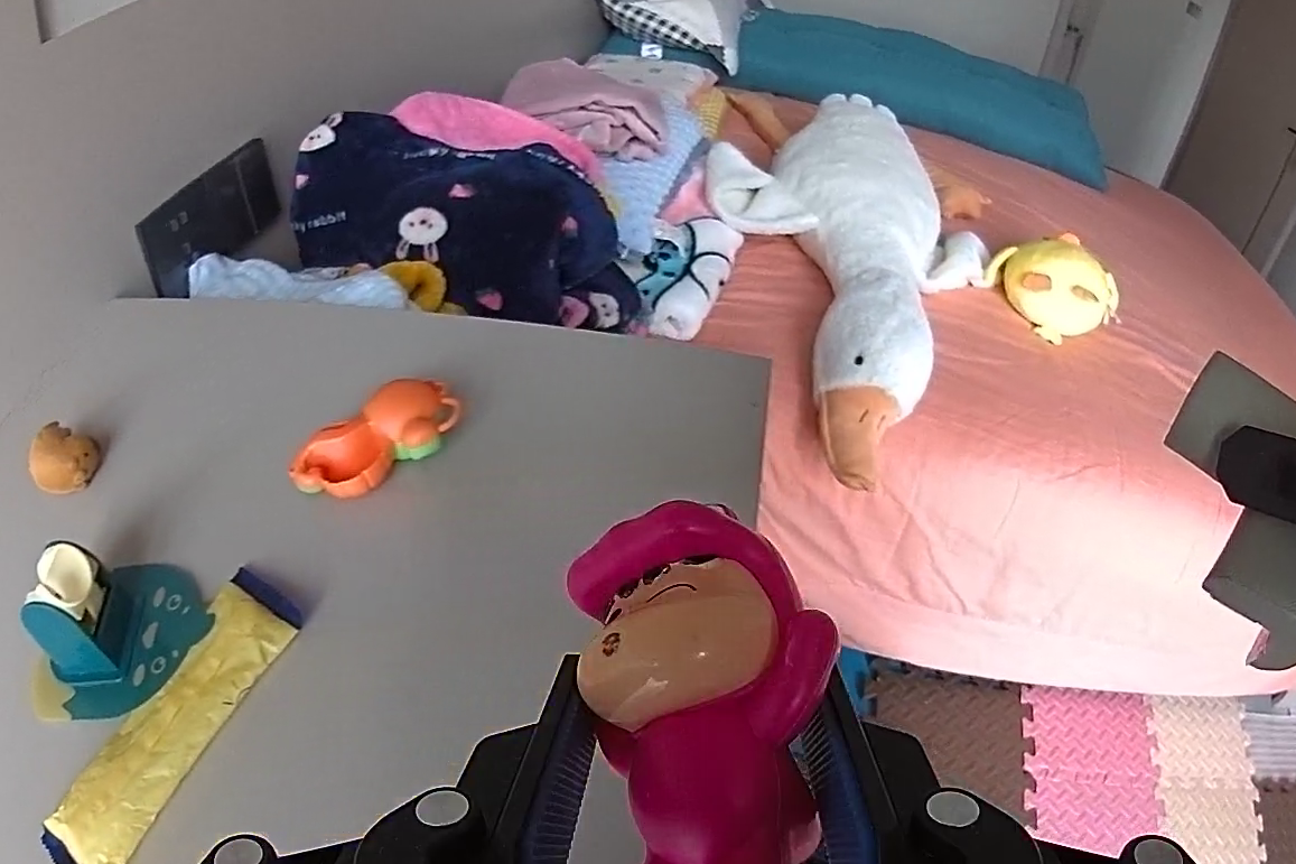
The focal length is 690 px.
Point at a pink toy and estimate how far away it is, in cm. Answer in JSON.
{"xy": [701, 677], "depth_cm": 9.6}
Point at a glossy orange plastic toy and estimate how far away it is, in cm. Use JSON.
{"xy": [347, 460], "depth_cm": 26.8}
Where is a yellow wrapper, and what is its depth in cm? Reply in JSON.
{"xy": [136, 772], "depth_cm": 17.0}
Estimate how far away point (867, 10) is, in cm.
212.0
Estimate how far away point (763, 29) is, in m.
1.462
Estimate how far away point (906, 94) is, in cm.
148.1
